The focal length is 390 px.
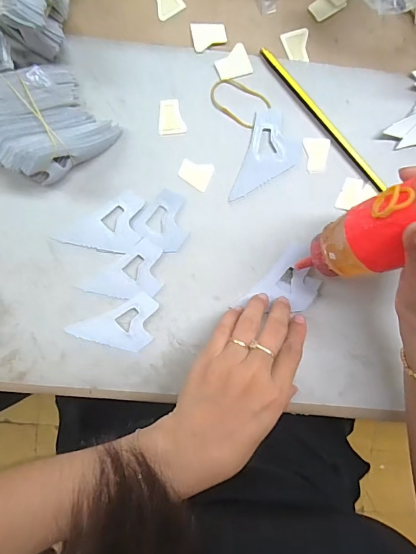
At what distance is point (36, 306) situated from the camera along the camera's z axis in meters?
0.350

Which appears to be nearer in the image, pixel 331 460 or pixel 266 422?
pixel 266 422

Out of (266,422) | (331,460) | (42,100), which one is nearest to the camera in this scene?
(266,422)

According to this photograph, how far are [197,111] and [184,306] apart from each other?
0.170 meters

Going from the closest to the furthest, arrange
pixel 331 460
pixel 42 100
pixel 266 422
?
pixel 266 422 → pixel 42 100 → pixel 331 460

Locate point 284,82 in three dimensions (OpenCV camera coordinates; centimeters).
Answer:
(6.5, -16.6, 33.7)

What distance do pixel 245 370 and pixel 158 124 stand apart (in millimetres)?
216

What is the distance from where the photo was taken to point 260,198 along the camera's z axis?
350 mm

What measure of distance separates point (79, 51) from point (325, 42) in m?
0.209

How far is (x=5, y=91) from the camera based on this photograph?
29.6cm

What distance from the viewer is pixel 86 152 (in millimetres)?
321

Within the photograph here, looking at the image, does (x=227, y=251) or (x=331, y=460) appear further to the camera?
(x=331, y=460)

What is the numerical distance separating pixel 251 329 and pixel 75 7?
0.300 meters

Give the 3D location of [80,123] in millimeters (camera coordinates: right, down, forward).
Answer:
(-105, -127, 325)

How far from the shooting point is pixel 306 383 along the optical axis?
369mm

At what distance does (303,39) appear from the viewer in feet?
1.102

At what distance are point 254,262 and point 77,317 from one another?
0.167m

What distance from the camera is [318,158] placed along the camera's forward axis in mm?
346

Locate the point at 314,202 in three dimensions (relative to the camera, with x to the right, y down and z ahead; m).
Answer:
(0.094, -0.066, 0.351)

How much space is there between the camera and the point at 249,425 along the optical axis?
0.918 ft

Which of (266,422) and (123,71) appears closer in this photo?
(266,422)

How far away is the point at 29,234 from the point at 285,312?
0.750 feet

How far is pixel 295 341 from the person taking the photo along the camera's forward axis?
0.320 m
